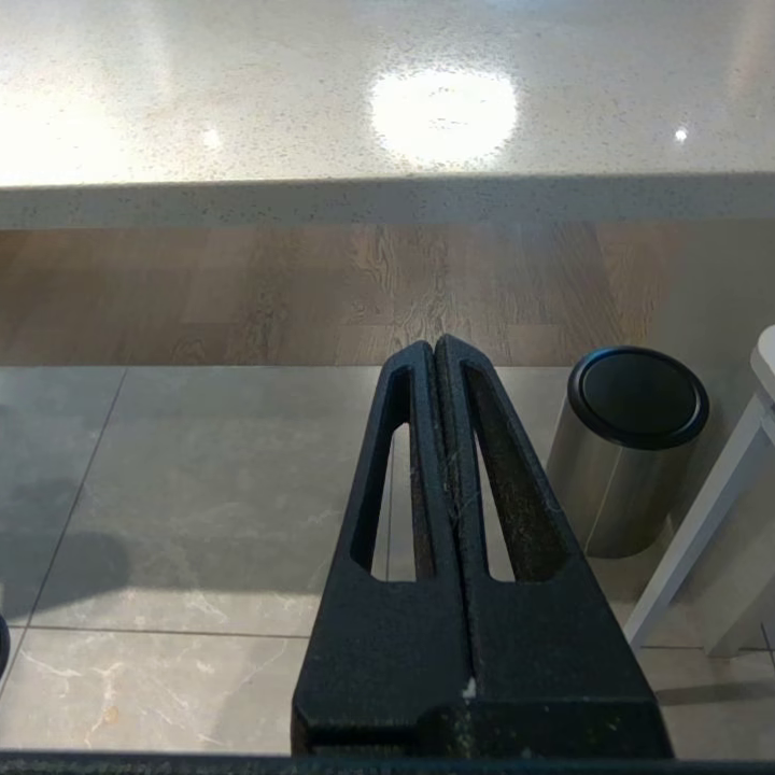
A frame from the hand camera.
What's the minimum gripper opening that fits around the black lid near <637, 396>? A rough figure will do.
Answer: 20 cm.
Give me the depth of the black lid near <637, 396>. A rough figure will do.
Answer: 102 cm.
